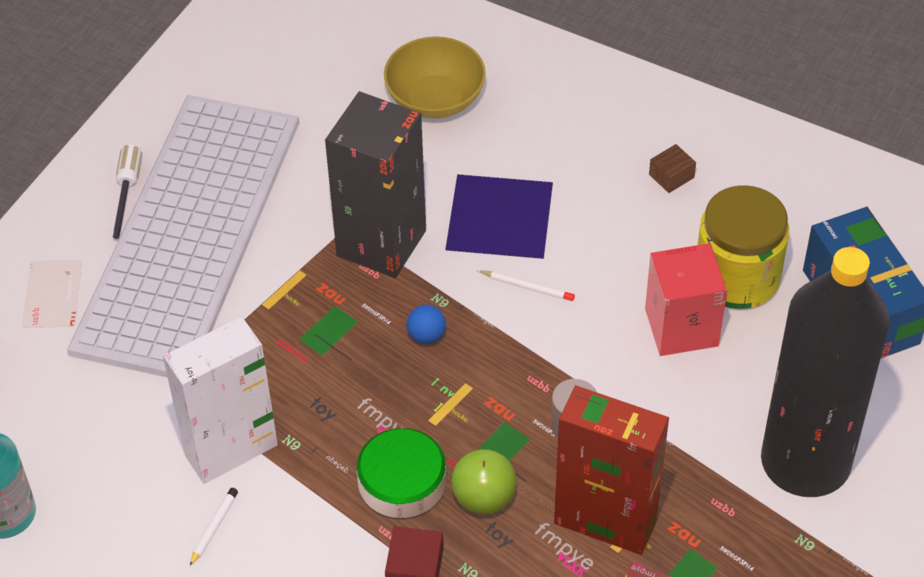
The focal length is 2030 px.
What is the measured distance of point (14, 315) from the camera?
6.830ft

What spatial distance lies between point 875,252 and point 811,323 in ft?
0.972

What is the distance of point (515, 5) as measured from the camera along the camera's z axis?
3.521 meters

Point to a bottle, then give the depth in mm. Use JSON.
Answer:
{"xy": [824, 378], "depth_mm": 1783}

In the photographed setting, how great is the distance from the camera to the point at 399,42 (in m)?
2.309

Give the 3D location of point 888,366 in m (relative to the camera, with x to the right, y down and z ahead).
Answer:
(0.426, 0.078, 2.030)

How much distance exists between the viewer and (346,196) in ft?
6.667

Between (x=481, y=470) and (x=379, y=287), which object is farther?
(x=379, y=287)

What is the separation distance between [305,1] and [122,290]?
0.462 m

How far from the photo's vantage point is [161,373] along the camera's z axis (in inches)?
79.83

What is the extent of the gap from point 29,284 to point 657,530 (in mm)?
700

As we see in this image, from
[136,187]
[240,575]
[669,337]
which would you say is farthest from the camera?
[136,187]

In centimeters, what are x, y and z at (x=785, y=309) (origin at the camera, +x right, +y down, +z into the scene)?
(33.1, 2.1, 207.5)

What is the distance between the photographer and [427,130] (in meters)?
2.228

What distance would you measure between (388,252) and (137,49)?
1.522m

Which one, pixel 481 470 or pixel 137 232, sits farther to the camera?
pixel 137 232

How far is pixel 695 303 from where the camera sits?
1.979 metres

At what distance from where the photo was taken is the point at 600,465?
1.811m
